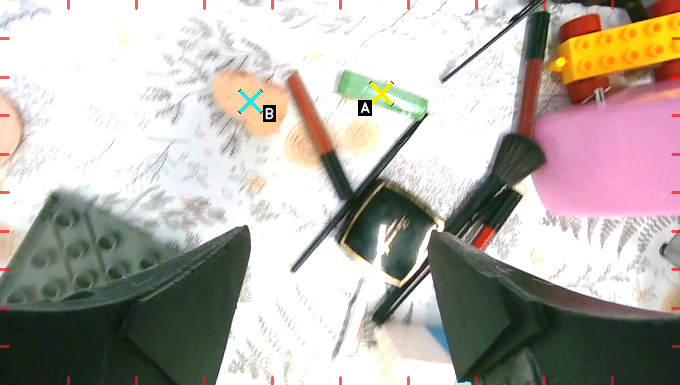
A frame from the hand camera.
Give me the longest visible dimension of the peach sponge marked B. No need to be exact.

Approximately 5 cm.

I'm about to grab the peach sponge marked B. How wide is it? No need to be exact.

Approximately 3 cm.

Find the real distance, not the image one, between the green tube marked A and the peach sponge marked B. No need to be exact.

Somewhere around 10 cm.

